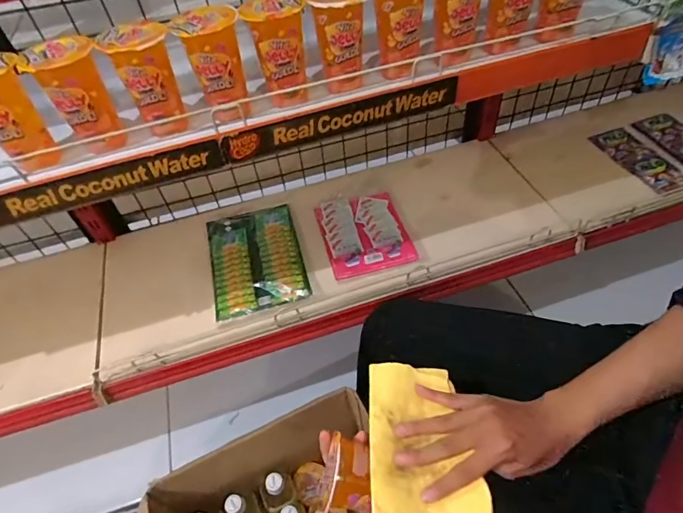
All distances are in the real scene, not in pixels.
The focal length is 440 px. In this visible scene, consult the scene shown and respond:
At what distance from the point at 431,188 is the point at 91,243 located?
0.740m

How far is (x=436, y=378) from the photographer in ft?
1.536

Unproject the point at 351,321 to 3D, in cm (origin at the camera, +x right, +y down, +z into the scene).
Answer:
(1.8, 11.4, 76.4)

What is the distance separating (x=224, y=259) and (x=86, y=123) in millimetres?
393

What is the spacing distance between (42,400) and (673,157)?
130.0 cm

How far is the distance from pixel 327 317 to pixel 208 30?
474 mm

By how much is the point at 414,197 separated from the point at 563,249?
1.014 ft

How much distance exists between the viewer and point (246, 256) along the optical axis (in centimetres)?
82.6

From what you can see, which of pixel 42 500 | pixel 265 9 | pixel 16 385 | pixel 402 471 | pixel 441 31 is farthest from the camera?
pixel 42 500

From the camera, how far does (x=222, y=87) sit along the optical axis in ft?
1.591

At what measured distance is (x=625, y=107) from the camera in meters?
1.150

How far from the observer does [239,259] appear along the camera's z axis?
0.824 m

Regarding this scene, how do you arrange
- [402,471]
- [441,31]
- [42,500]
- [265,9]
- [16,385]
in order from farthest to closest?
1. [42,500]
2. [16,385]
3. [441,31]
4. [265,9]
5. [402,471]

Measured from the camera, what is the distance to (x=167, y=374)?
723 millimetres

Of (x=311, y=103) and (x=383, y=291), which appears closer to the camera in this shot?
(x=311, y=103)

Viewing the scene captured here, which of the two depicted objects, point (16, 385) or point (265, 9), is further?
point (16, 385)

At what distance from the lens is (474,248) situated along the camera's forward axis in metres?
0.800

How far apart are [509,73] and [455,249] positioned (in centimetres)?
33.2

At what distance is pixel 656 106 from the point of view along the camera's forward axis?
1.110 metres

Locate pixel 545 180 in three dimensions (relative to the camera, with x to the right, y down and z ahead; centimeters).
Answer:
(44.2, -16.5, 94.8)

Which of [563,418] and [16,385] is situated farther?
[16,385]

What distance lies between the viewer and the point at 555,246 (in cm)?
83.6

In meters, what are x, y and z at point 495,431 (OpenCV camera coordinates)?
(0.142, 0.162, 0.403)
